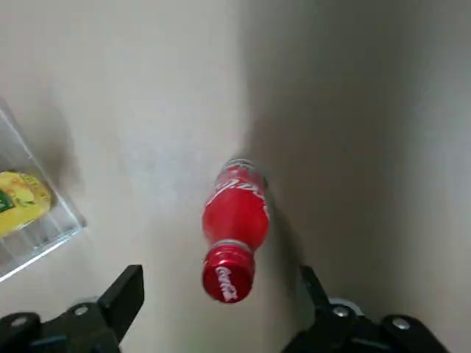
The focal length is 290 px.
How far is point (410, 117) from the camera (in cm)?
29.3
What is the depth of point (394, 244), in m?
0.334
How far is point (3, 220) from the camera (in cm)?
27.8
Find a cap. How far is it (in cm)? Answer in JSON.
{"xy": [229, 265], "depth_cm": 15.1}
